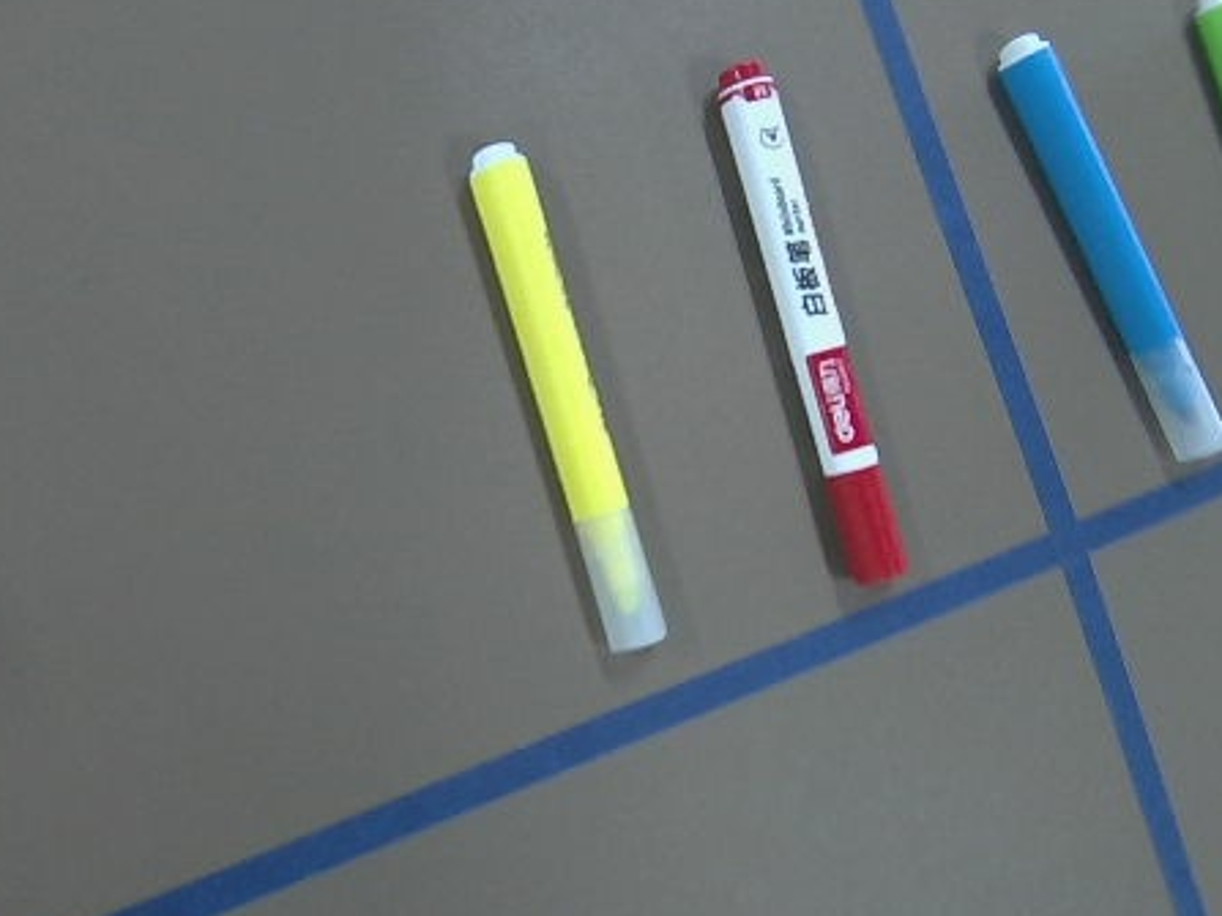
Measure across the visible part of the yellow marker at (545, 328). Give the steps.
Physical size ~ 13.3 cm
Opposite edges: (490, 145), (640, 645)
Size in pixels = sqrt((640 - 490)**2 + (645 - 145)**2) = 522 px
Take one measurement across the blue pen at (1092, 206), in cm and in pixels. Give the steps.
Physical size ~ 13.2 cm
Opposite edges: (1016, 40), (1207, 455)
Size in pixels = sqrt((1207 - 1016)**2 + (455 - 40)**2) = 457 px
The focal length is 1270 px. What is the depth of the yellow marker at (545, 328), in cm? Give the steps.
Depth = focal length * physical size / size in pixels = 1270 * 13.3 / 522 = 32.4 cm
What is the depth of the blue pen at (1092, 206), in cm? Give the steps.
Depth = focal length * physical size / size in pixels = 1270 * 13.2 / 457 = 36.7 cm
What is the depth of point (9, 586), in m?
0.296
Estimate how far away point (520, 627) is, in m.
0.326
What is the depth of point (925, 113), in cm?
36.3
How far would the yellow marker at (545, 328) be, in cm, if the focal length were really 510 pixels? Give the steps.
Depth = focal length * physical size / size in pixels = 510 * 13.3 / 522 = 13.0 cm
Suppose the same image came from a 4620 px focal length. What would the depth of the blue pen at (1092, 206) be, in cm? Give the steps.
Depth = focal length * physical size / size in pixels = 4620 * 13.2 / 457 = 133.4 cm
